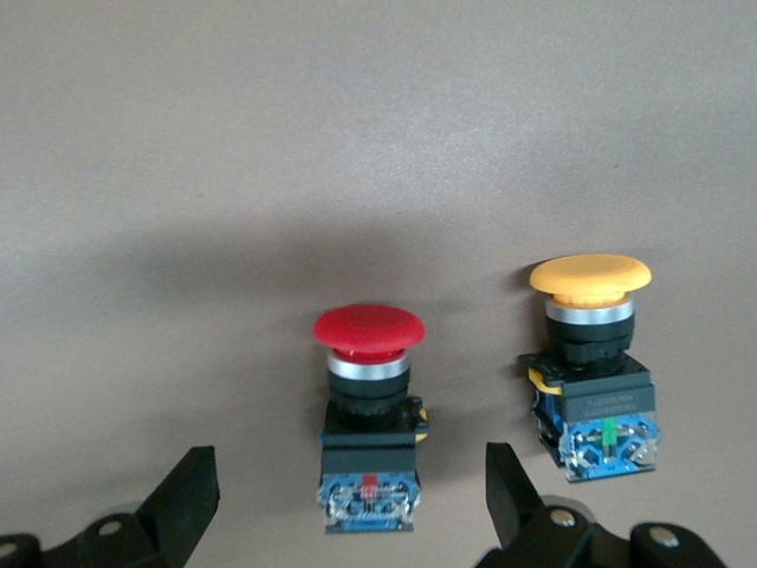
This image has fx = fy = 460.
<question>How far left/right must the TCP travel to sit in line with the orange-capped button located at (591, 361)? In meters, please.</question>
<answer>right: 0.08</answer>
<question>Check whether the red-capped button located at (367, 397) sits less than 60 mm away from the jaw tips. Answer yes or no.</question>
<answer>yes</answer>
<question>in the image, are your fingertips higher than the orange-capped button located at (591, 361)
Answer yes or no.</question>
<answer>no</answer>
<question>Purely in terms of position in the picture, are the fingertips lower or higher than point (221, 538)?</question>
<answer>higher</answer>
